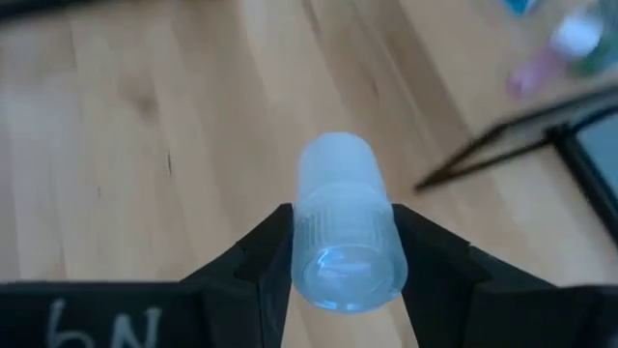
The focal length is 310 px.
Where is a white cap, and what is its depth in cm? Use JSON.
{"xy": [575, 37], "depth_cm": 20.7}
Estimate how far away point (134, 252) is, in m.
0.357
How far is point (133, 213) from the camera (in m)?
0.372
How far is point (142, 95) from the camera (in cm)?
42.3
